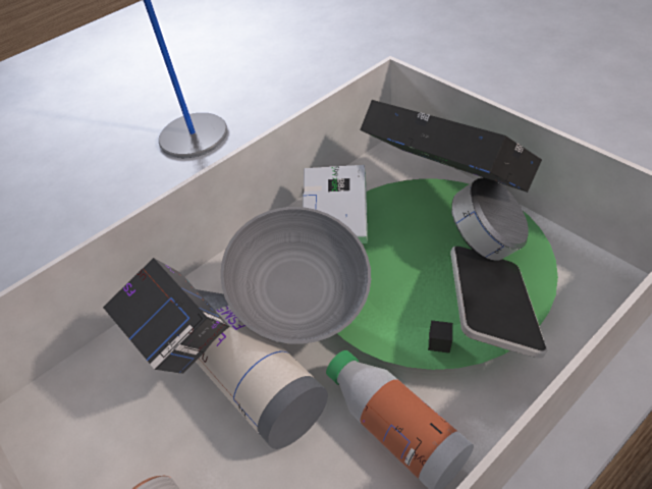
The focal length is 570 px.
Depth estimate for the box at (452, 144), please.
[a] 959 mm [b] 324 mm [c] 558 mm

c

Depth estimate for the bottle at (262, 380), please.
[a] 957 mm [b] 483 mm

b

Depth estimate for the bowl at (295, 275), please.
[a] 580 mm [b] 273 mm

a

Depth estimate for point (518, 370), please.
[a] 2461 mm [b] 1150 mm [c] 537 mm [d] 251 mm

c

Depth estimate for the can at (489, 219), please.
[a] 1181 mm [b] 561 mm

b

Depth estimate for point (334, 231), please.
[a] 300 mm [b] 155 mm [c] 579 mm [d] 1118 mm

c

Is it the case that point (420, 427) is closer to the camera than point (613, 202)?
[a] No [b] Yes

b

